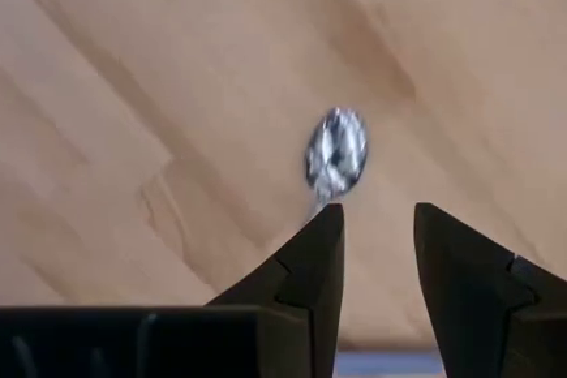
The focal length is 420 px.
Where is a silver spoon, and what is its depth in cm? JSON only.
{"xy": [338, 147], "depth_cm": 25.0}
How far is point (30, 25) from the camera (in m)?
0.246
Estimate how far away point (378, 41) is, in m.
0.235
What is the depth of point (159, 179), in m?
0.265
